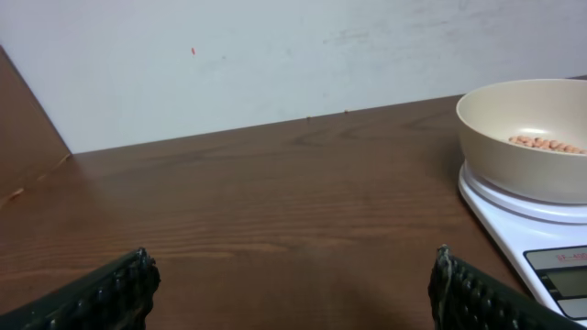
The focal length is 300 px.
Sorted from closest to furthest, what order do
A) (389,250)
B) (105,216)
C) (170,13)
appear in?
1. (389,250)
2. (105,216)
3. (170,13)

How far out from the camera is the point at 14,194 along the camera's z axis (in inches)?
21.35

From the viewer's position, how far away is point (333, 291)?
0.267m

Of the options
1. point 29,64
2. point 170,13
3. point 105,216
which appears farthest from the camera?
point 29,64

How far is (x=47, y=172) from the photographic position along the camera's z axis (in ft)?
1.993

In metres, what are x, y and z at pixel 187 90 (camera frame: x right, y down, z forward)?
(-0.216, -0.150, 0.593)

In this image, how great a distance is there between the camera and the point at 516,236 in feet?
0.844

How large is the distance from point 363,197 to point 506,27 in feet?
1.430

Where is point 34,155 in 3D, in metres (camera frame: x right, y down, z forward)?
(-0.520, -0.020, 0.586)

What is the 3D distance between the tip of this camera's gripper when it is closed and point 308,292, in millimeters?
194

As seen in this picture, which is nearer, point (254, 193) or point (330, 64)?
point (254, 193)

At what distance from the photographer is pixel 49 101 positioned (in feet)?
1.995

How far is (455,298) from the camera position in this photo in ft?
0.283

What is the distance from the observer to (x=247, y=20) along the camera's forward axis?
1.727ft

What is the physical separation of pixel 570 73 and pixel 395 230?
544mm

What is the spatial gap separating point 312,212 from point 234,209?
0.348 ft

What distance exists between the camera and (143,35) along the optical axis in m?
0.541

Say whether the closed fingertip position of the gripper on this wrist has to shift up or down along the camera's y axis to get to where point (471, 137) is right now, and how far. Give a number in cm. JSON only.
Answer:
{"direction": "up", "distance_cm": 6.0}

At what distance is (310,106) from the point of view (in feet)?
1.986

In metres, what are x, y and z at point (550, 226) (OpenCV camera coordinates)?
(0.224, 0.054, 0.259)

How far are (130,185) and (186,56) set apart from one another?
0.845ft

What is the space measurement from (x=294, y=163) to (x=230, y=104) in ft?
0.740

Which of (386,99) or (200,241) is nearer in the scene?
(200,241)

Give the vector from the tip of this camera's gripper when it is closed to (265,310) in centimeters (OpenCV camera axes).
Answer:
(-2.6, 9.5, 16.9)

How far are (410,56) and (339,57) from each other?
131 mm

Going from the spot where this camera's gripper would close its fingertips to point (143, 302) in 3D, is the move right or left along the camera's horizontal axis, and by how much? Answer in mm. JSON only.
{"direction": "left", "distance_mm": 47}

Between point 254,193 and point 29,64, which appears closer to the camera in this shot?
point 254,193
